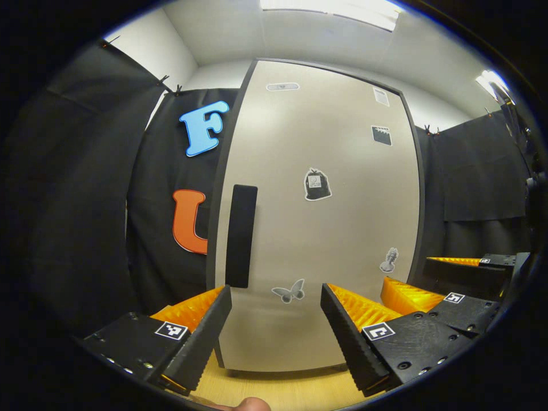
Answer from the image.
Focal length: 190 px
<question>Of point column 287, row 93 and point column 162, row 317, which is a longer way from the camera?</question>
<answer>point column 287, row 93</answer>
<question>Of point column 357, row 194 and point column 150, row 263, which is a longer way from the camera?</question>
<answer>point column 150, row 263</answer>
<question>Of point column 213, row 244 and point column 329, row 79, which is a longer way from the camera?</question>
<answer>point column 329, row 79</answer>
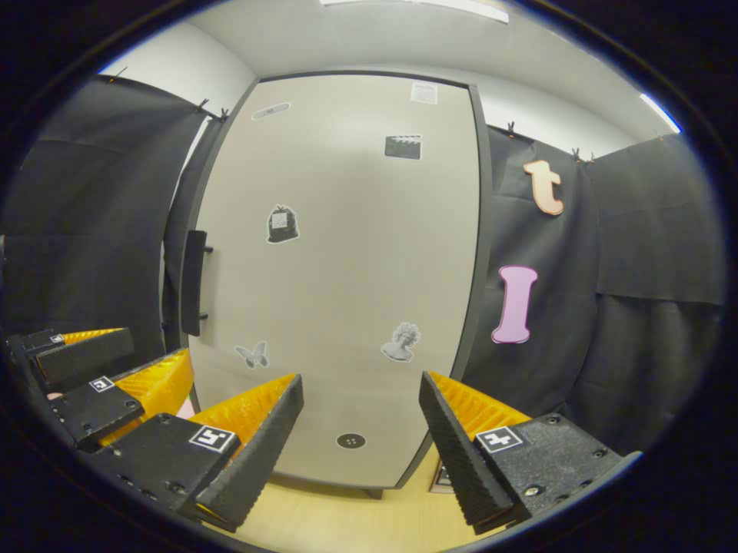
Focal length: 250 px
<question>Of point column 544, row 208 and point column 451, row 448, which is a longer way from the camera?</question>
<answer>point column 544, row 208</answer>
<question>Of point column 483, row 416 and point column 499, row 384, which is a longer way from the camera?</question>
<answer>point column 499, row 384</answer>
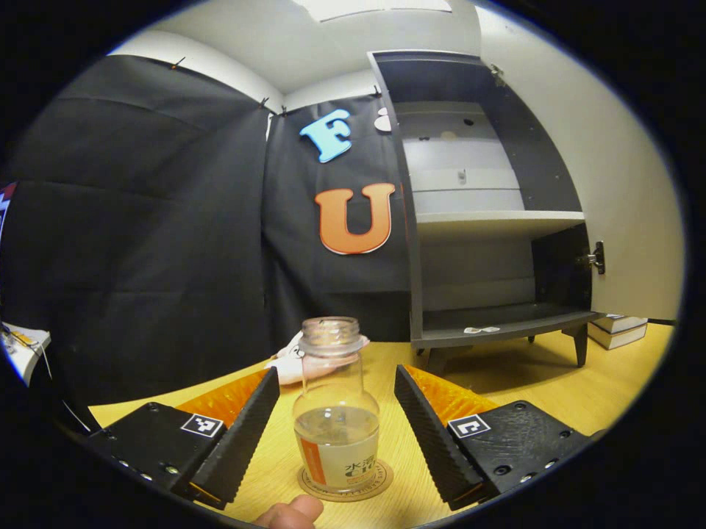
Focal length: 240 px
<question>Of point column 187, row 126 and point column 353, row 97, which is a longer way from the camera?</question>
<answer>point column 353, row 97</answer>
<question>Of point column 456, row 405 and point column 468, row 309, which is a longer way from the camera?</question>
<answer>point column 468, row 309</answer>
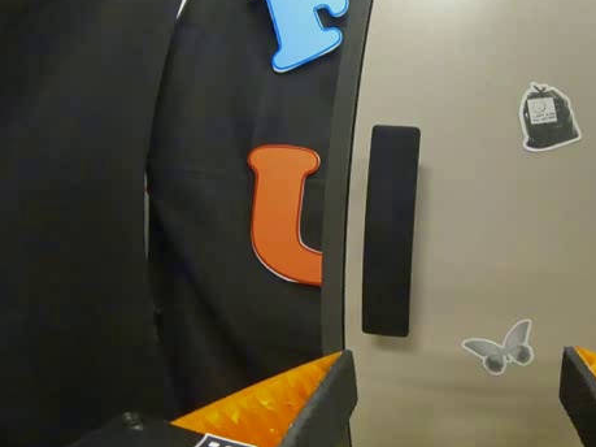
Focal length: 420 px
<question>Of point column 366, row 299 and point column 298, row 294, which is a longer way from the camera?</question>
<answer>point column 298, row 294</answer>
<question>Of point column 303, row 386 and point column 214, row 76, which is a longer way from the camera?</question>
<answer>point column 214, row 76</answer>
